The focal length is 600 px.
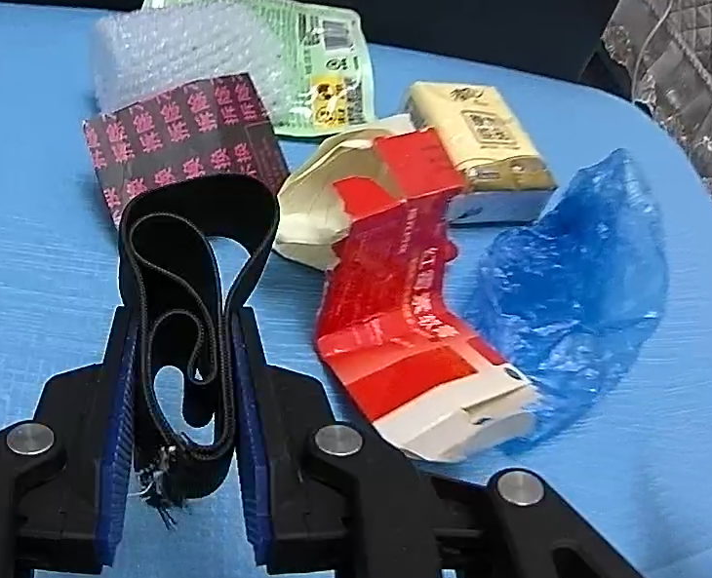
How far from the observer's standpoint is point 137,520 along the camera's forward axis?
15.4cm

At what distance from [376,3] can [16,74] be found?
0.650 feet

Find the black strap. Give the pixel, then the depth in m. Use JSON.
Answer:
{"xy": [186, 265], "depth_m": 0.119}

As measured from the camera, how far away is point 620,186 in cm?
21.3

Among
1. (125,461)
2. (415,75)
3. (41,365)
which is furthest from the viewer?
(415,75)

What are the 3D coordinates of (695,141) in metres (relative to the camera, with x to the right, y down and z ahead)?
(0.556, -0.193, 0.829)

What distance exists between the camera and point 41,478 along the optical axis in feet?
0.23

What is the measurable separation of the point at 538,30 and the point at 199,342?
317 mm

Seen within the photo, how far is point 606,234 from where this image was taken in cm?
21.5

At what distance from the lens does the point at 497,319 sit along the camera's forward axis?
0.22 metres

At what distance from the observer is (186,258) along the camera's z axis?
0.12 meters

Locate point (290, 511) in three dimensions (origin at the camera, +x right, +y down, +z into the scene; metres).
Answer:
(-0.007, 0.029, 0.075)

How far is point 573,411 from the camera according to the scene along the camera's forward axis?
0.21 m

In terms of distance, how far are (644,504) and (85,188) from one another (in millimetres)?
257

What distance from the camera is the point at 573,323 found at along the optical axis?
21.9 centimetres

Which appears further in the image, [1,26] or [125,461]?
[1,26]

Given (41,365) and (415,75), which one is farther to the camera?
(415,75)
